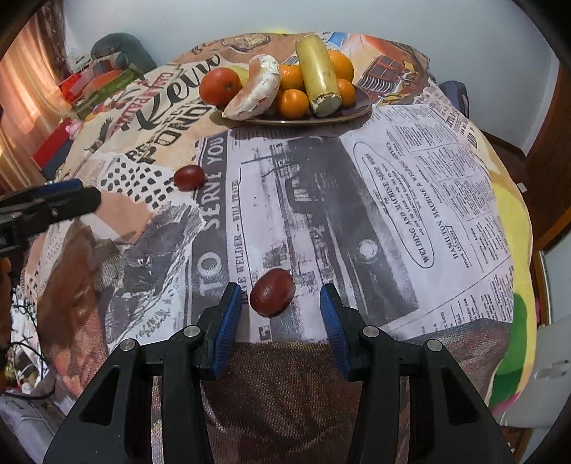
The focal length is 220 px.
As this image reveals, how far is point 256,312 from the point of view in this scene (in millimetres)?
116

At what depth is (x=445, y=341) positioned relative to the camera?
95mm

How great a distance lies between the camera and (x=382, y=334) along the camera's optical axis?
0.073 m

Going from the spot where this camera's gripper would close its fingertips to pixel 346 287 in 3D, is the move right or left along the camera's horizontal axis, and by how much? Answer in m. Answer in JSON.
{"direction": "right", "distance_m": 0.040}

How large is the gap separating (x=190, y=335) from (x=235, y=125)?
0.223 meters

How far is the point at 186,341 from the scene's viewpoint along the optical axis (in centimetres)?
7.1

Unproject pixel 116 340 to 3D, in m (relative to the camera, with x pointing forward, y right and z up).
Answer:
(0.091, -0.093, -0.060)

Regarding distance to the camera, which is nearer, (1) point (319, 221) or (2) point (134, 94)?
(1) point (319, 221)

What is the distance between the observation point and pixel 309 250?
0.140 m

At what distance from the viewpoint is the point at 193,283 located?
12.8 cm

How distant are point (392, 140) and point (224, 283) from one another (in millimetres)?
206

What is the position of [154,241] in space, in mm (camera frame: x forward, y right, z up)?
(145, -92, -3)

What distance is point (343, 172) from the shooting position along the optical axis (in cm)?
17.3

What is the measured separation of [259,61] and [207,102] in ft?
0.249

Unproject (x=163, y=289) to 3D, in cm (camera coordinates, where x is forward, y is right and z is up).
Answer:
(12.3, -7.3, -3.3)

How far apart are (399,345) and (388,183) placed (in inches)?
5.34

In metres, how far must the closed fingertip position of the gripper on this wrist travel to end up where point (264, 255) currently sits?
0.028

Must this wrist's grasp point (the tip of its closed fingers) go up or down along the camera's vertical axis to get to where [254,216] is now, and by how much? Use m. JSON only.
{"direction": "up", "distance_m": 0.051}

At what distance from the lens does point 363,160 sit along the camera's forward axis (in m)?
0.180

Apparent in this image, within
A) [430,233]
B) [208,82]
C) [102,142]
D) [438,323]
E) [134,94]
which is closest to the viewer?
[438,323]

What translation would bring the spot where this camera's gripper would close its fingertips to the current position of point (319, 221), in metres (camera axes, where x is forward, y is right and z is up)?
(0.022, 0.027, 0.047)

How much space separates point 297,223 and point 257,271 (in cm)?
4.3

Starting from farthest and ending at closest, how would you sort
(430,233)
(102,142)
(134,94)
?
(134,94) > (102,142) > (430,233)

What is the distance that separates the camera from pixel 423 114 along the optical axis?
0.215 m

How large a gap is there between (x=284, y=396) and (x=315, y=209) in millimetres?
121

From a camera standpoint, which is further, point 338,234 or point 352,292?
point 338,234

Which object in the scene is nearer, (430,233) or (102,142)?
(430,233)
